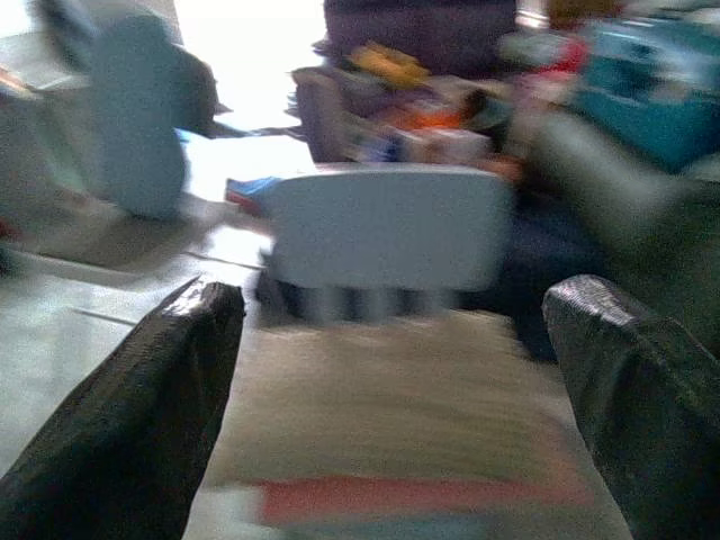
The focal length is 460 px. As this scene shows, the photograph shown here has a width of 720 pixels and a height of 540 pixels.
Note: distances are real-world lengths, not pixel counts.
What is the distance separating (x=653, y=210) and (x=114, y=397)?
1.109 meters

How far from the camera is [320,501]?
557 mm

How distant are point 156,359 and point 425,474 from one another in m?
0.532

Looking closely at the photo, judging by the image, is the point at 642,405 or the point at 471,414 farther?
the point at 471,414

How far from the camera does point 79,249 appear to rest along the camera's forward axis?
927 mm

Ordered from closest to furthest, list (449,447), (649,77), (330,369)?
(449,447) → (330,369) → (649,77)

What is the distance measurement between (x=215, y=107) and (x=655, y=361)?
1.026 m

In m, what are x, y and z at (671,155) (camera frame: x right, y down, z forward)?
(0.663, -0.237, 0.972)

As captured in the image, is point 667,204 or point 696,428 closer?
point 696,428

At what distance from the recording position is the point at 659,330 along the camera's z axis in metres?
0.074

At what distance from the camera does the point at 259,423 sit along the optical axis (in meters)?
0.573

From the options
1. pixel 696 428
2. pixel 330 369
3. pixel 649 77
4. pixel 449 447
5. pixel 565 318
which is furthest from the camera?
pixel 649 77

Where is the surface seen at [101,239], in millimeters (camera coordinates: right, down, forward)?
(-541, -58, 956)

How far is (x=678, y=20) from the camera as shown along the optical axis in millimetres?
1101

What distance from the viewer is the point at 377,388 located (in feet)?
1.985

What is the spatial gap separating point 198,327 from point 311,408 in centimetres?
53.9

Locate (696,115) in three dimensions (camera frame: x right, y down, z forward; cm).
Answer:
(66.8, -30.1, 90.6)

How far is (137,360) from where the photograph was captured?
0.216 feet

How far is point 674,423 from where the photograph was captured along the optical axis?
6.4cm

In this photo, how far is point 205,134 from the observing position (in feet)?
3.229

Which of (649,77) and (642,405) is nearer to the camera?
(642,405)

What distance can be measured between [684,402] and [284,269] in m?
0.681

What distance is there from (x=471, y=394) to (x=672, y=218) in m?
0.645
